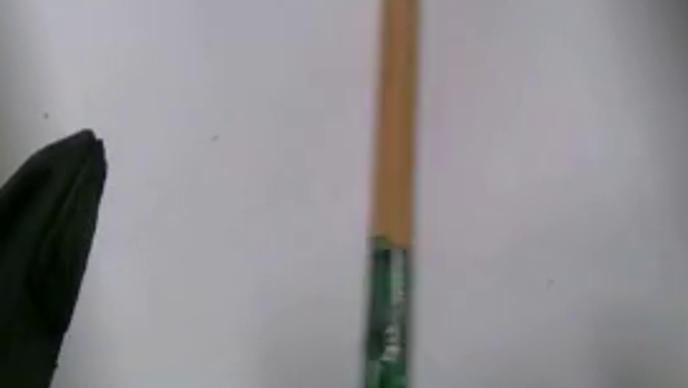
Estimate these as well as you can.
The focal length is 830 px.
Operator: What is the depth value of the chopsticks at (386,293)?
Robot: 262 mm.
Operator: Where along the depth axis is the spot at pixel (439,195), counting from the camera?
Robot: 271 mm.
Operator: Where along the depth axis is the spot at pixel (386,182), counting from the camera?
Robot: 270 mm.
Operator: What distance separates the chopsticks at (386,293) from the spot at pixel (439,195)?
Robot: 37 mm.
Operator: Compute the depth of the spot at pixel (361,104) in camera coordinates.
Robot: 278 mm.
